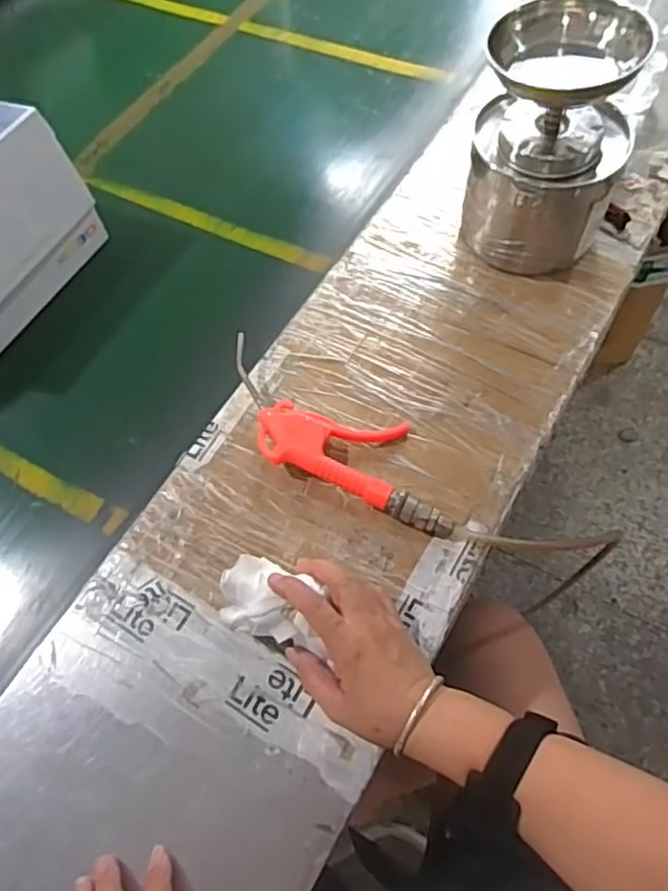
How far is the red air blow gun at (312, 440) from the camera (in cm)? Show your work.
Edge pixels: (237, 334), (450, 536)
Real size ≈ 25.3 cm
Size in the image = √((450 - 237)² + (536 - 334)²) = 294 px
Focal length ≈ 660 px
Depth = focal length × real size / size in the image = 660 × 25.3 / 294 = 56.8 cm
